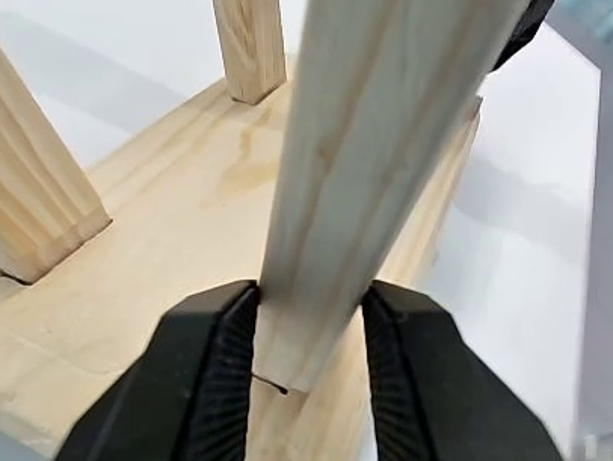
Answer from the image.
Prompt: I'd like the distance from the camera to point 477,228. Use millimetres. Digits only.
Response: 327

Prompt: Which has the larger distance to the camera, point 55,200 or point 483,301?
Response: point 483,301

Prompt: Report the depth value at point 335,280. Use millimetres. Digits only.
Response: 85

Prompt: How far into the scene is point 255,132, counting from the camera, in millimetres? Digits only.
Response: 221

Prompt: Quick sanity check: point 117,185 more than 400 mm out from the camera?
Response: No.

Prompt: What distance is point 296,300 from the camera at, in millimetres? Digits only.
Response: 94

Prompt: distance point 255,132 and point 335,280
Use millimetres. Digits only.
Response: 150

